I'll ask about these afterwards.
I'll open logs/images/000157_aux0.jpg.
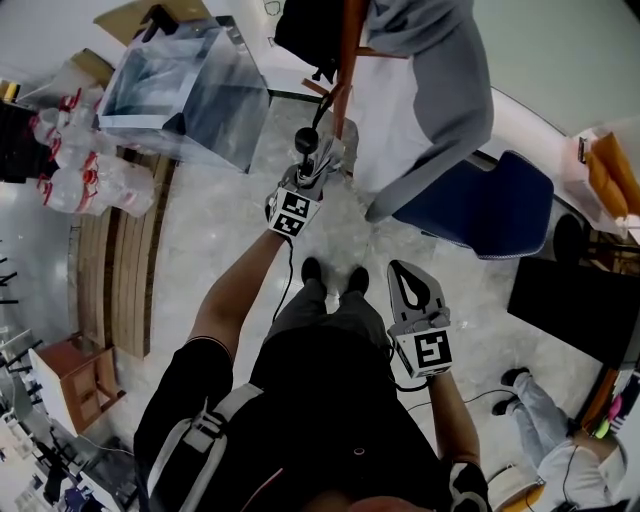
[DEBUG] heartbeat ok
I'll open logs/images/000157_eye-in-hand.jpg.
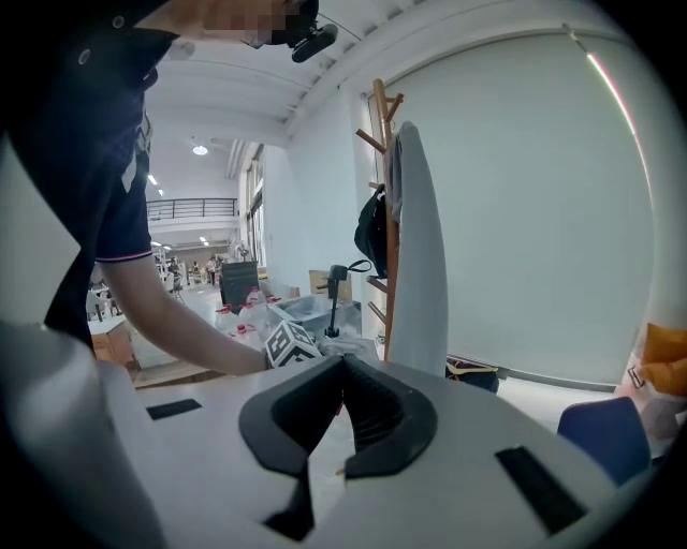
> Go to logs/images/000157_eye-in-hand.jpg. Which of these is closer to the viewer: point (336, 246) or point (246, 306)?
The nearer one is point (336, 246).
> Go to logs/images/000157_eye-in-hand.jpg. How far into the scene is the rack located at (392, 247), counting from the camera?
Looks like 41 centimetres.
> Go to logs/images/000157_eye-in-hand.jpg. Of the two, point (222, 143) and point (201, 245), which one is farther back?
Point (201, 245) lies farther out.
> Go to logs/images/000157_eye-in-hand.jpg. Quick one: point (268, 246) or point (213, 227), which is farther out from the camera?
Probably point (213, 227).
